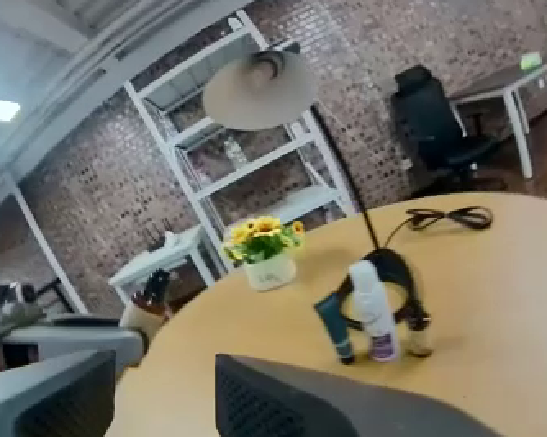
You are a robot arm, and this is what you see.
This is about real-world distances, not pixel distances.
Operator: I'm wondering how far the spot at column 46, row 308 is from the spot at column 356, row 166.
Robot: Looks like 3.96 m.
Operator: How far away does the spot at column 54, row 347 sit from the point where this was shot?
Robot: Its depth is about 0.10 m.
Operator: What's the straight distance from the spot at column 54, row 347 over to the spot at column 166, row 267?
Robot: Looks like 1.75 m.
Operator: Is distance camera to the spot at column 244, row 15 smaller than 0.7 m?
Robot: No.
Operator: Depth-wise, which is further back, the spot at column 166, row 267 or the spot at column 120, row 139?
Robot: The spot at column 120, row 139 is farther.
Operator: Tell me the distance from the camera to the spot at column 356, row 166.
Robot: Depth: 2.44 m.
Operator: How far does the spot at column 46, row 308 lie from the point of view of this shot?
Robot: Roughly 2.11 m.
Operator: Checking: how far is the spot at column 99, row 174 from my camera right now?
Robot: Estimated at 2.18 m.
